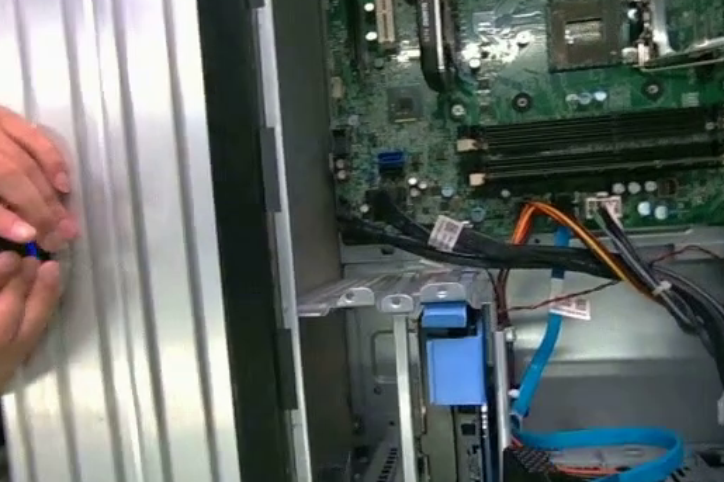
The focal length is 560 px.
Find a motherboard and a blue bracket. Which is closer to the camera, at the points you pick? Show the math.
Motherboard: pixel (501, 79), depth ≈ 34.3 cm
Blue bracket: pixel (454, 354), depth ≈ 21.6 cm
Comparison: 21.6 < 34.3
Answer: blue bracket
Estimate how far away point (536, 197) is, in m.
0.334
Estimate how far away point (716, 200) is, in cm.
32.7
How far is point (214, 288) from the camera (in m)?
0.404
